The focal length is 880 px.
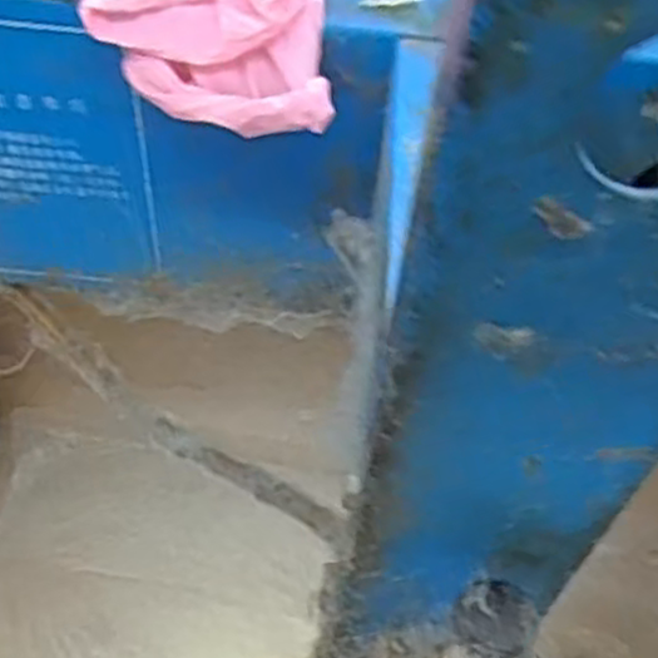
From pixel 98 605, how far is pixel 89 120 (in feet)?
1.31

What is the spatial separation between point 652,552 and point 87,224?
49.8 centimetres

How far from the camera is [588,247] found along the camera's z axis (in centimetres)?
14.0

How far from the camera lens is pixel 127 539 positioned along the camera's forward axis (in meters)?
0.67

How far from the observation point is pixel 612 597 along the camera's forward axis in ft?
2.17

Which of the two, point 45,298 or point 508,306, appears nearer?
point 508,306

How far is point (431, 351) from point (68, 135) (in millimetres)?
263

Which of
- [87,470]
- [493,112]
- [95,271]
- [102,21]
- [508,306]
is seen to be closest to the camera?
[493,112]

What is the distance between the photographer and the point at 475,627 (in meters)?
0.20

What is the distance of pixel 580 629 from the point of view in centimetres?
64.8

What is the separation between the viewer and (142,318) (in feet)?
1.48

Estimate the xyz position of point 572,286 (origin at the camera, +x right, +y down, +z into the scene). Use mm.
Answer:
(39, -6, 147)

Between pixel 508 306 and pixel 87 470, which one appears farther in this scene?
pixel 87 470

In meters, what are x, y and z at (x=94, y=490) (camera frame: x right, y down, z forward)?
(-0.188, 0.130, 0.689)

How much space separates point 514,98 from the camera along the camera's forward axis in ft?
0.40

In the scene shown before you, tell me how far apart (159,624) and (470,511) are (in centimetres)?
48.9

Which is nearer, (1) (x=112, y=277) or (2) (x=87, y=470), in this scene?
(1) (x=112, y=277)

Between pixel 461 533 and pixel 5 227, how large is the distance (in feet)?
0.95

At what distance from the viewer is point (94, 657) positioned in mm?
610

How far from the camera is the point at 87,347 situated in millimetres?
440

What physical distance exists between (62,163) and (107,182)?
0.02 meters

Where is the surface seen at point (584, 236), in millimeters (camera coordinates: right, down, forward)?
(39, -13, 138)

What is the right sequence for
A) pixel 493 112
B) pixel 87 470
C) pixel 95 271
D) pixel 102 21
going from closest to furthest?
1. pixel 493 112
2. pixel 102 21
3. pixel 95 271
4. pixel 87 470
